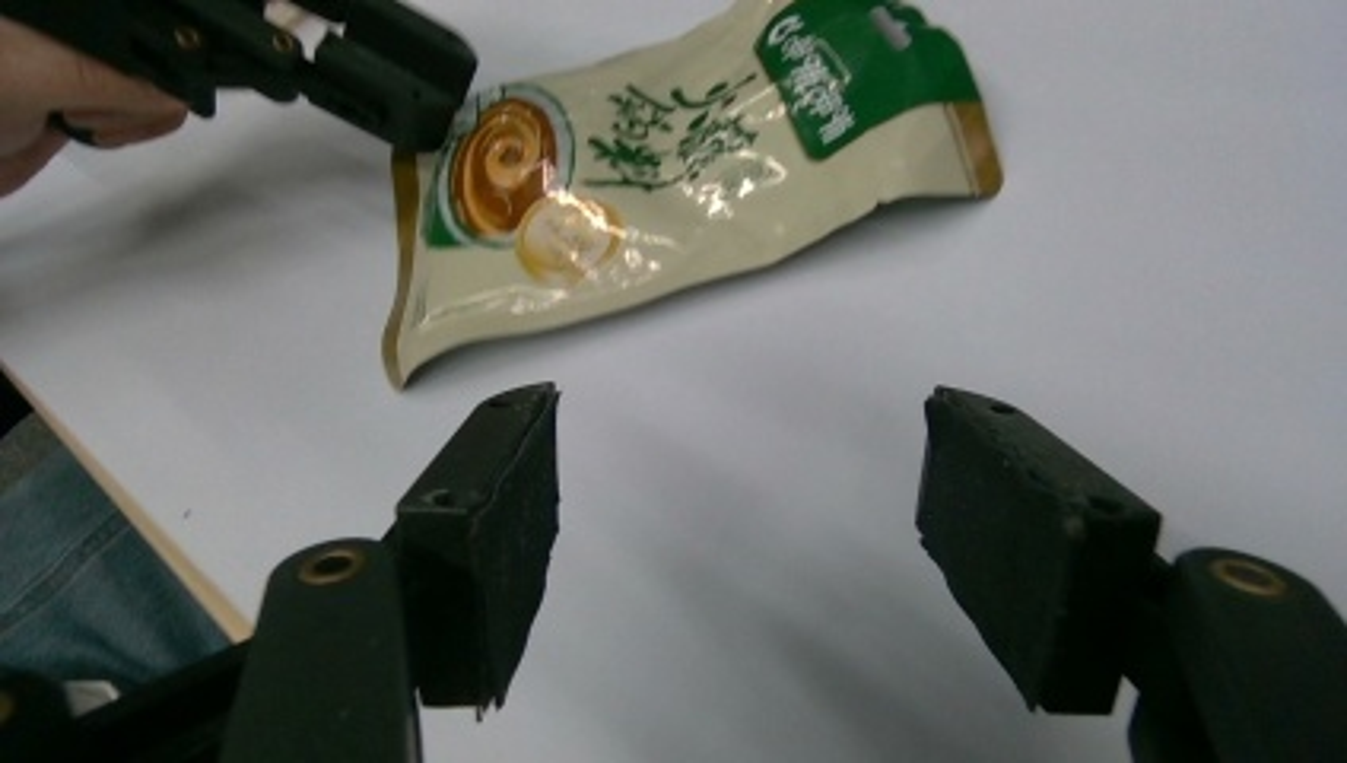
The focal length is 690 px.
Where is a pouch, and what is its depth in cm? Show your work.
Location: (684, 151)
Edge pixels: (397, 249), (968, 65)
Apparent size = √((968 − 397)² + (249 − 65)²) = 600 px
Real size ≈ 18.1 cm
Distance = focal length × real size / apparent size = 690 × 18.1 / 600 = 20.8 cm
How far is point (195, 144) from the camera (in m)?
0.318
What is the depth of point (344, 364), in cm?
20.6
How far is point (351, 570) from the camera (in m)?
0.066
